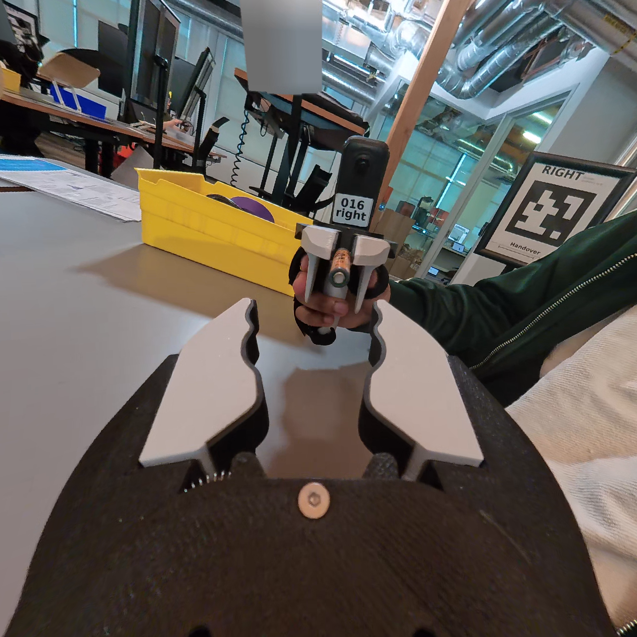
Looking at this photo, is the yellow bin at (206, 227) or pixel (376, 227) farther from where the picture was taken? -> pixel (376, 227)
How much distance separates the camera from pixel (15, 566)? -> approx. 107 mm
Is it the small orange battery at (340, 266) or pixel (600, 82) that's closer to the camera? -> the small orange battery at (340, 266)
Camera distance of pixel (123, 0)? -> approx. 4961 mm
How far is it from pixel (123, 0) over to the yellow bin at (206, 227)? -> approx. 8137 mm
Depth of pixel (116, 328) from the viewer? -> approx. 237 mm
